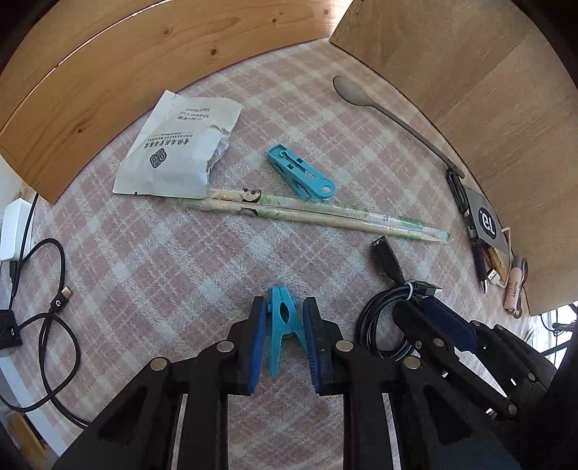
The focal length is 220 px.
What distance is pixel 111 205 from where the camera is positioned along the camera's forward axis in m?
0.106

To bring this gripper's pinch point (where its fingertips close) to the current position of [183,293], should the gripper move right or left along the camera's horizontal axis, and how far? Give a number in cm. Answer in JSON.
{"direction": "left", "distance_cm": 5.5}

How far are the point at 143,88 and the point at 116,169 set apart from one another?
6.7cm

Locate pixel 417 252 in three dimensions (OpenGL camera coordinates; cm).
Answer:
(9.4, -0.5, -13.9)

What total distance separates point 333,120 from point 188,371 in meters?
0.178

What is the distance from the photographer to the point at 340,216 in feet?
0.421

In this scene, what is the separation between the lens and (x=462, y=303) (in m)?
0.142

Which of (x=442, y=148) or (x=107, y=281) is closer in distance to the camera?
(x=107, y=281)

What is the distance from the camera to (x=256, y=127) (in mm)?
134

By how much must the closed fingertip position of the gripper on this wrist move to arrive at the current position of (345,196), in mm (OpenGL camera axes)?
(37, 65, -4)

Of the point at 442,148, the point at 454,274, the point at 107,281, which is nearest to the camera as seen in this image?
the point at 107,281

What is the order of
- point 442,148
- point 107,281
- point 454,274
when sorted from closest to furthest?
point 107,281 → point 454,274 → point 442,148

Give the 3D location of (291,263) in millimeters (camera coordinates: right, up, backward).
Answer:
(3, -10, -121)

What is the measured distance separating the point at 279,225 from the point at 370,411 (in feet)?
0.330

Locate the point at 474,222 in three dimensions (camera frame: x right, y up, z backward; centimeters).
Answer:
(17.8, 2.2, -15.3)

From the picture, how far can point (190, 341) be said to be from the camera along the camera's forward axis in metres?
0.103

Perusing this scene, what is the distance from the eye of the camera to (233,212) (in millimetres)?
120

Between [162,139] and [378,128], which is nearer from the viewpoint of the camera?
[162,139]

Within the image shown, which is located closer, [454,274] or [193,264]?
[193,264]

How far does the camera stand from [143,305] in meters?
0.102

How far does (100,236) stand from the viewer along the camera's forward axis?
0.102 m

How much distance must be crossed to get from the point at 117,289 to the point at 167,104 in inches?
5.19

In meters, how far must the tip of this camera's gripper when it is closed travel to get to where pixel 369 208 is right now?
0.080

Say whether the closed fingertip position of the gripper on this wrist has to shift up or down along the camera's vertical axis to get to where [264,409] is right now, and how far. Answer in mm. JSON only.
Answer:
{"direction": "down", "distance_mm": 62}

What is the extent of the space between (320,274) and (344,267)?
0.62 inches

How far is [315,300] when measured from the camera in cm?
10.9

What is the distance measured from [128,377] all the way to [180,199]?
0.114m
